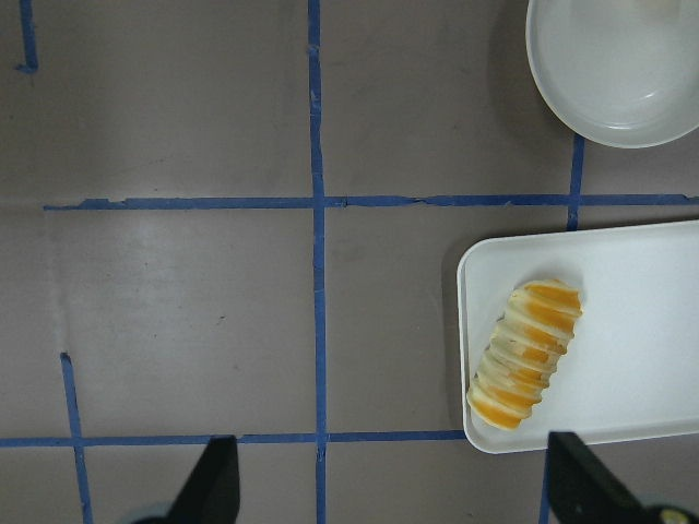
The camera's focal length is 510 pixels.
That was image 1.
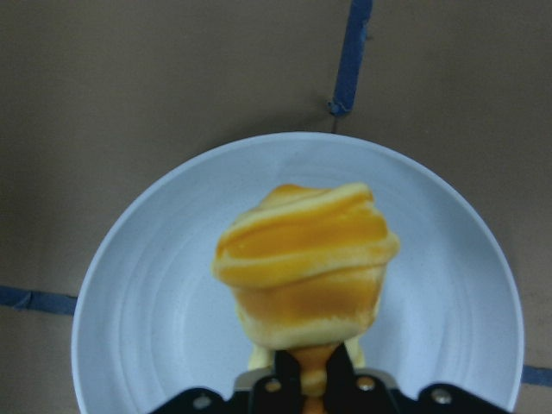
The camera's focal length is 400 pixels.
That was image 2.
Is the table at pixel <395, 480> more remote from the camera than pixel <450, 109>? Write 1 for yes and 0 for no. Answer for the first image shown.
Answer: 1
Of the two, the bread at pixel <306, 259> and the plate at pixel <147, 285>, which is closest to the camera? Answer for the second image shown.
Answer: The bread.
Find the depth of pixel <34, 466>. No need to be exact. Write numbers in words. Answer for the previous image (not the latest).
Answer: Fifty-two centimetres.
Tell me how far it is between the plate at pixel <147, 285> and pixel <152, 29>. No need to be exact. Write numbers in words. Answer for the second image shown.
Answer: Twelve centimetres.
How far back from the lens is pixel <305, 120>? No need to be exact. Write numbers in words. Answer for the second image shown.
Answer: Nineteen centimetres.
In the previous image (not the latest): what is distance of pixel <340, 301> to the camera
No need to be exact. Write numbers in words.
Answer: Forty-nine centimetres.
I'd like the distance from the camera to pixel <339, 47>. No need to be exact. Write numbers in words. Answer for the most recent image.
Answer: Nineteen centimetres.
